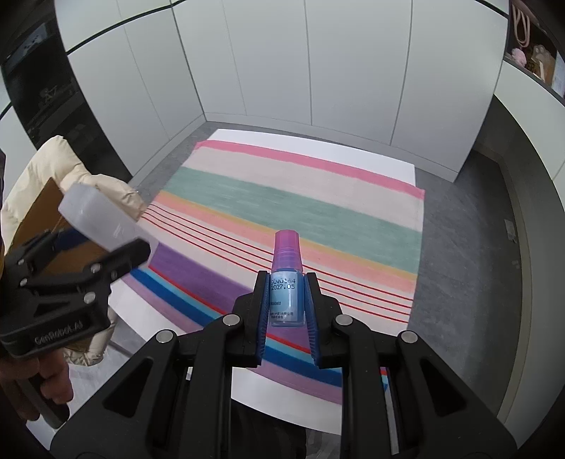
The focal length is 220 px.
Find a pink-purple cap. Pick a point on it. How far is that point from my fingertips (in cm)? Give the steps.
Where the fingertips would meet: pixel (285, 282), depth ≈ 12.9 cm
Pink-purple cap: pixel (287, 241), depth ≈ 12.8 cm
Ahead = object depth - fingertip depth = 12.8 - 12.9 = -0.1 cm
Right of the fingertips ≈ 0.1 cm
Down from the fingertips ≈ -2.5 cm
Straight-line distance = sqrt(ahead^2 + right^2 + down^2) = sqrt((-0.1)^2 + 0.1^2 + (-2.5)^2) = 2.5 cm
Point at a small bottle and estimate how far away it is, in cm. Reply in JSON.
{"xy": [287, 292], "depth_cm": 10.4}
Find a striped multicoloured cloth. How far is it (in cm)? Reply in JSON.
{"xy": [214, 219], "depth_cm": 39.6}
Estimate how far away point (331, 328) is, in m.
0.07
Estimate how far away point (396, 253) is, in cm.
32.3
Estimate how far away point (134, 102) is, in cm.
92.9
